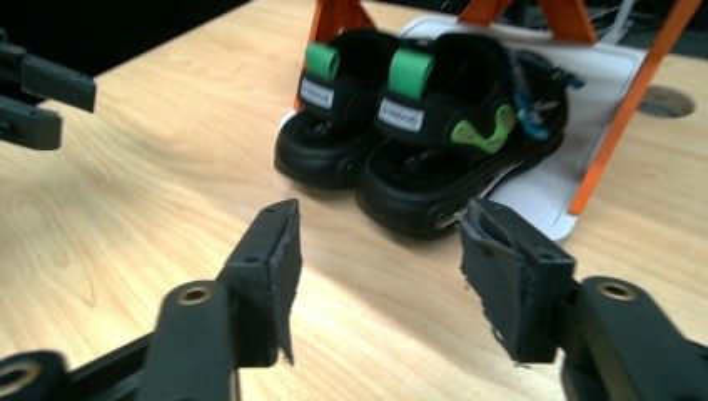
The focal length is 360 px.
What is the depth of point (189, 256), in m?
0.248
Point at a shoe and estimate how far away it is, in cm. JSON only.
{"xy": [473, 112], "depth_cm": 19.7}
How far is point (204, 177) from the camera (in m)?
0.302
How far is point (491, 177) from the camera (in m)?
0.222
